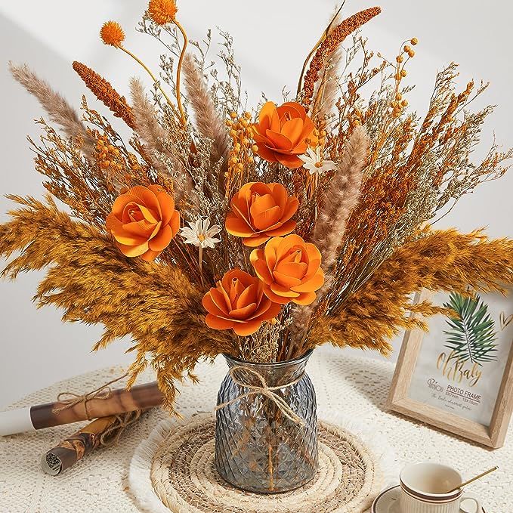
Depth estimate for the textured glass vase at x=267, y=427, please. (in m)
1.553 m

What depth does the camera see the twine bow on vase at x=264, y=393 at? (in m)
1.509 m

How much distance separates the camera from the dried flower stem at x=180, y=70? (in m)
1.442 m

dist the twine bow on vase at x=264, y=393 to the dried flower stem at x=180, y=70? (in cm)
41.4 cm

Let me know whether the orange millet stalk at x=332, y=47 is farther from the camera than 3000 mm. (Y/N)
N

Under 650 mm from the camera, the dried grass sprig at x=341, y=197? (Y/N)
N

